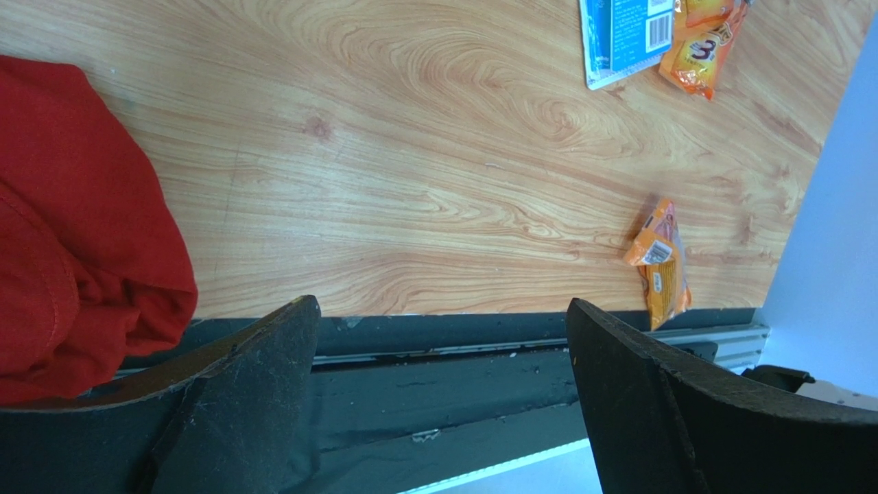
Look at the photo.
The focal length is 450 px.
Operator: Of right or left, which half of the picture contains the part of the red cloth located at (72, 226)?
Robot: Left
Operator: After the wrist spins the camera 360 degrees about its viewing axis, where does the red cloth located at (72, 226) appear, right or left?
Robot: Left
